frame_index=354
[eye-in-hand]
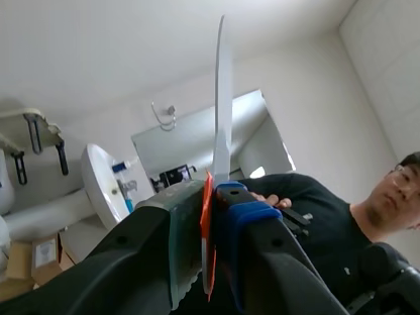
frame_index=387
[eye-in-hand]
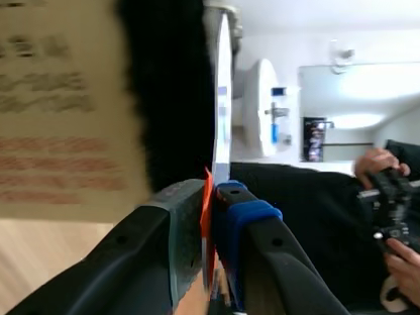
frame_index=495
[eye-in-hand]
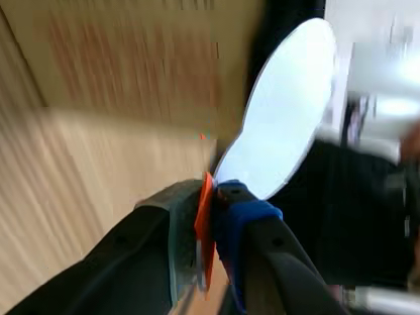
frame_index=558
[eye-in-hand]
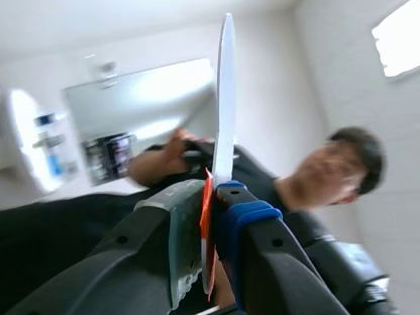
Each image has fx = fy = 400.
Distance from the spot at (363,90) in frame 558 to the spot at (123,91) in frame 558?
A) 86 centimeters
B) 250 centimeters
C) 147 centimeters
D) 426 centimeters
C
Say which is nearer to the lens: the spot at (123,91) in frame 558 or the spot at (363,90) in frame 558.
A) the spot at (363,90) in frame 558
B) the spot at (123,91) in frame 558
A
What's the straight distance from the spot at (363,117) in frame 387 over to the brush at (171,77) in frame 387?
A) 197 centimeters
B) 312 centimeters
B
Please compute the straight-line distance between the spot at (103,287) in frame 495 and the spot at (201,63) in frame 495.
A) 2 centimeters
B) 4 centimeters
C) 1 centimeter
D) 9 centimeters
D
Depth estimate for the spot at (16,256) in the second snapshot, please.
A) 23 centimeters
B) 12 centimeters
A
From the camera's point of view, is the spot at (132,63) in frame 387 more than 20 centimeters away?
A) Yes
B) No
B
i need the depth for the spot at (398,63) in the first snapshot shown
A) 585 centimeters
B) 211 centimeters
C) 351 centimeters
B
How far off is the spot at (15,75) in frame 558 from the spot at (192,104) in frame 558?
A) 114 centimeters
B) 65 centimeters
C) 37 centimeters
A
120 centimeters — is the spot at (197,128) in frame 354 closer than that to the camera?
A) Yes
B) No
B
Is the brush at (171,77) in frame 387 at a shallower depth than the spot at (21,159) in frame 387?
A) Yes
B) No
A
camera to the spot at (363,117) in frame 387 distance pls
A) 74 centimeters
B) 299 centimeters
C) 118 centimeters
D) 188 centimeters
B
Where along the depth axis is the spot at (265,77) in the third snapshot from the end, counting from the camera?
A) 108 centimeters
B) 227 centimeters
B
